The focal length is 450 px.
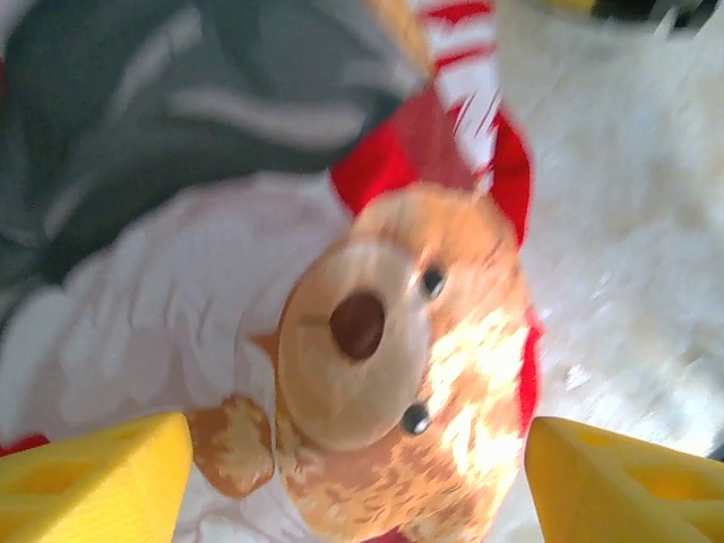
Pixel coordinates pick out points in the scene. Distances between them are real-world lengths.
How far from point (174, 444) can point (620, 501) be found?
3.07 inches

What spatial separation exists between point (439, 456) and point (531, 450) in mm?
44

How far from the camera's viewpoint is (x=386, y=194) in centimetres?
12.0

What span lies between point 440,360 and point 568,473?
54 mm

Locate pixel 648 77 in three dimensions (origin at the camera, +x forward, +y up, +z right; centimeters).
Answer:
(25.5, 11.5, 17.1)

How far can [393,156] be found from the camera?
0.389 feet

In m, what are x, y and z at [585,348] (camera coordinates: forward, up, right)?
(0.239, -0.040, 0.125)

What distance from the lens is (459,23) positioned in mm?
158

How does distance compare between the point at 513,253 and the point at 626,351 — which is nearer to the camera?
the point at 513,253

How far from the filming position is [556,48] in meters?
0.227

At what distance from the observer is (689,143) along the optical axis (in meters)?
0.271

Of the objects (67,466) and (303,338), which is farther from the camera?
(303,338)

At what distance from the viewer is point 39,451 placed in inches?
2.87

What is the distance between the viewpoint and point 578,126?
234mm

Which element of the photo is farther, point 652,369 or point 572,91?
point 652,369

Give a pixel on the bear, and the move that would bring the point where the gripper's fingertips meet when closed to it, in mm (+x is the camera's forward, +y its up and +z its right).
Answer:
(397,375), offset (31, 6, 11)

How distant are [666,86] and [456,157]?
217mm

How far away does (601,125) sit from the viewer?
0.240m
